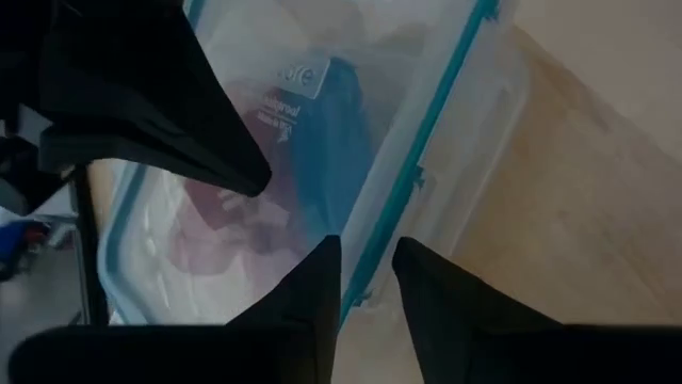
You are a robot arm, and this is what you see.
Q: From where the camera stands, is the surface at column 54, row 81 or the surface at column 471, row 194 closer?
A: The surface at column 54, row 81 is closest.
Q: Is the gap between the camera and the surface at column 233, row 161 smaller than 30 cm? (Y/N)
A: Y
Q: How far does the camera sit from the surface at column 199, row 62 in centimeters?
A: Looks like 12.3 cm.
